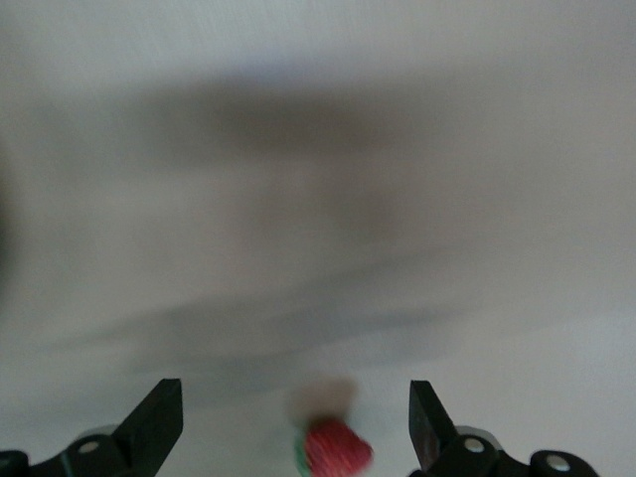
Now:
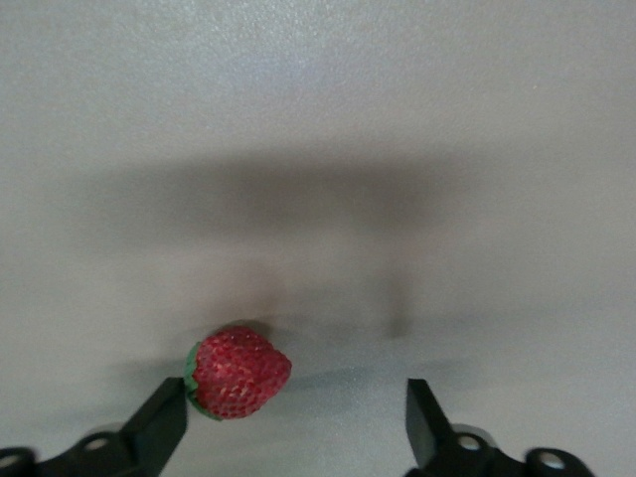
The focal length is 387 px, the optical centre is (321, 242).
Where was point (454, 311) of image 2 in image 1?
[482, 397]
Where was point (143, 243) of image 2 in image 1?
[263, 377]
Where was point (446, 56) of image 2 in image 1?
[484, 251]
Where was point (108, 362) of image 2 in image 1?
[233, 448]
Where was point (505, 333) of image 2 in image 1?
[517, 406]
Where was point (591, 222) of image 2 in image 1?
[580, 337]
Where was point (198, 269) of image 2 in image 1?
[301, 389]
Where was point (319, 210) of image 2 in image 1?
[390, 347]
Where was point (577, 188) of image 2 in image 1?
[571, 318]
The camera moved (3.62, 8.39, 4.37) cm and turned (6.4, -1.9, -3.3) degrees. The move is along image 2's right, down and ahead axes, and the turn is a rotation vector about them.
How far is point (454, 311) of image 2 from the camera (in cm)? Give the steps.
In image 1: (482, 397)
Lens distortion: small
Corrected for the turn = (482, 397) rotated by (-6.4, 1.9, 3.3) degrees = (496, 463)
Shift in y = 463 - 311 = 152 px
Pixels from centre = 463 - 242 = 221 px
Depth = (focal length * move down - pixels from centre * move ahead) / shift = (387 * 8.39 - 221 * 4.37) / 152 = (3246.93 - 965.77) / 152 = 2281.16 / 152 = 15.0 cm
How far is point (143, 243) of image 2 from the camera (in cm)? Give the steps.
In image 1: (263, 377)
Lens distortion: small
Corrected for the turn = (263, 377) rotated by (-6.4, 1.9, 3.3) degrees = (264, 423)
Shift in y = 423 - 243 = 180 px
Pixels from centre = 423 - 242 = 181 px
Depth = (focal length * move down - pixels from centre * move ahead) / shift = (387 * 8.39 - 181 * 4.37) / 180 = (3246.93 - 790.97) / 180 = 2455.96 / 180 = 13.6 cm
